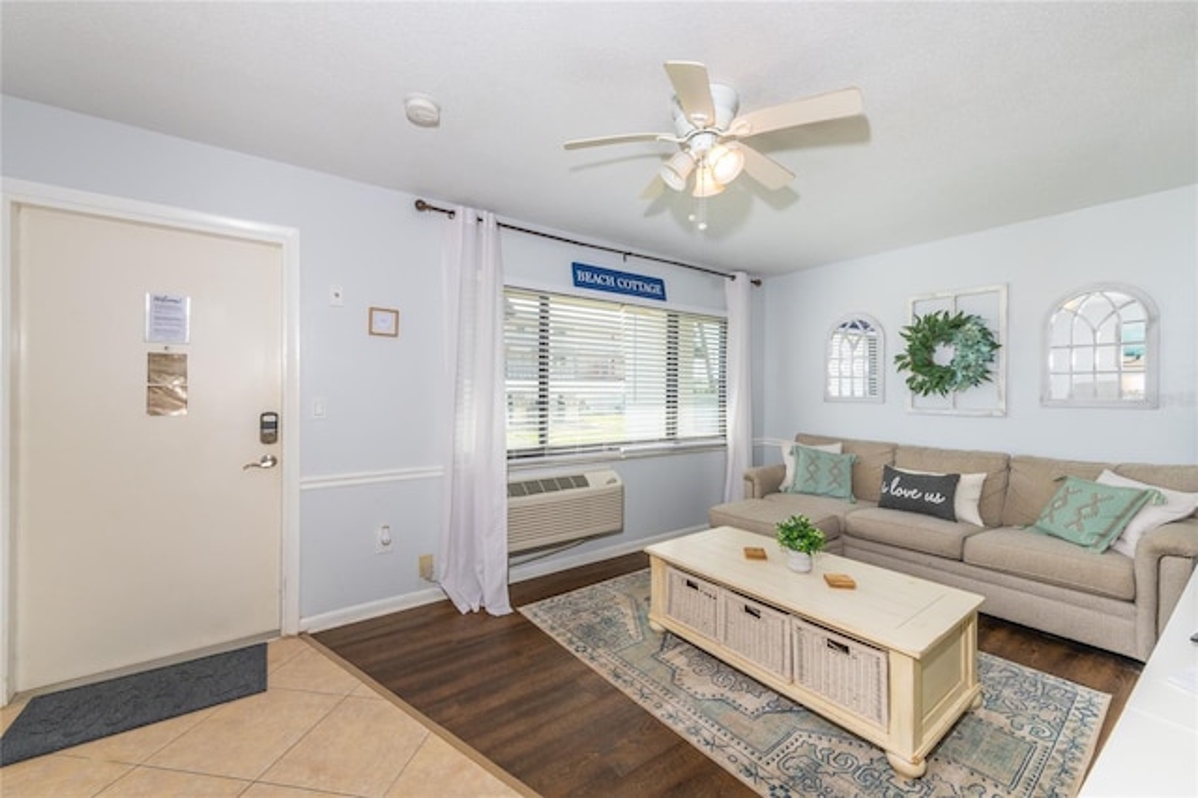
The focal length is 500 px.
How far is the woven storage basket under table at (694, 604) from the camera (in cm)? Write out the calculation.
Edge pixels: (669, 569), (718, 639)
Physical size ≈ 43.8 cm
Size in pixels = √((718 - 669)² + (639 - 569)²) = 85 px
Distance from the camera = focal length · physical size / size in pixels = 500 · 43.8 / 85 = 257.6 cm
